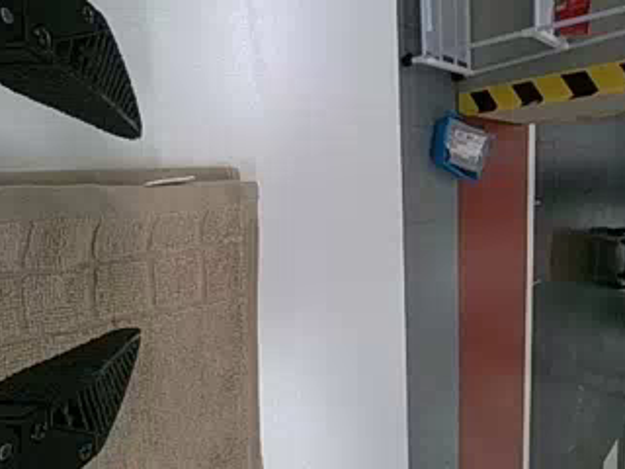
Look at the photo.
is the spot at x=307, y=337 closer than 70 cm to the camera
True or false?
True
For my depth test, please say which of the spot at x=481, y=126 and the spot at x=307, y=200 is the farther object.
spot at x=481, y=126
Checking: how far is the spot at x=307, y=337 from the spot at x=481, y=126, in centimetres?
211.7
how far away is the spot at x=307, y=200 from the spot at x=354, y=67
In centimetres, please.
11.7
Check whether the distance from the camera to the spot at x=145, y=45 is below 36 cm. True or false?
True
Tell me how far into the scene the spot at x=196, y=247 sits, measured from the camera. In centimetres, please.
24.0
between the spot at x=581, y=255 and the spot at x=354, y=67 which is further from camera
spot at x=581, y=255
